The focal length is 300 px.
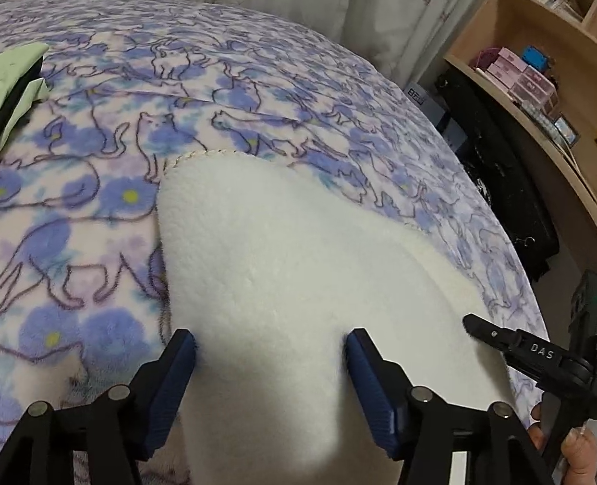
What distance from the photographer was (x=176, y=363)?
3.31 inches

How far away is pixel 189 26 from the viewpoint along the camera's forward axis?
0.46 metres

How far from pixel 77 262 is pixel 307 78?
19.49 inches

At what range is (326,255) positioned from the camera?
14.2cm

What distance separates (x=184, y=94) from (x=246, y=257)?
276 millimetres

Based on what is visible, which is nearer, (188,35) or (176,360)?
(176,360)

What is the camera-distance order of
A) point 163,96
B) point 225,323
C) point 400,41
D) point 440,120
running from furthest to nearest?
1. point 440,120
2. point 400,41
3. point 163,96
4. point 225,323

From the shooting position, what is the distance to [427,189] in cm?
44.5

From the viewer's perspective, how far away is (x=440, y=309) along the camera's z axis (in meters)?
0.19

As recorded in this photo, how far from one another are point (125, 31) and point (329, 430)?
58.6 cm

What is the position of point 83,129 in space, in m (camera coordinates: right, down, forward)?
(-0.194, -0.109, 0.206)

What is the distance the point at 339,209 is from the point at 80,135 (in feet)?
0.77

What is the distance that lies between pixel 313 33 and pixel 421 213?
77.0 cm

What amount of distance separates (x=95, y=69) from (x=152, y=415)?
393mm

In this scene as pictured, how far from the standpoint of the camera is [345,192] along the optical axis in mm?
326

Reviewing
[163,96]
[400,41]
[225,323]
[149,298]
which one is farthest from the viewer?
[400,41]

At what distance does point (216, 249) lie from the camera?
12.3cm

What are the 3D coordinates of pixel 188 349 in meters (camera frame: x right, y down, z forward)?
(-0.039, 0.039, 0.097)

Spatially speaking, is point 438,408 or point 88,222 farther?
point 88,222

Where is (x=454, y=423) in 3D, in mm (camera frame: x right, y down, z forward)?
(46, 49, 63)

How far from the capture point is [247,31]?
566 mm

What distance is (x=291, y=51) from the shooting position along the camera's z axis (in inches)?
22.49

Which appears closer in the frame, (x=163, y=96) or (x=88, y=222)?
(x=88, y=222)
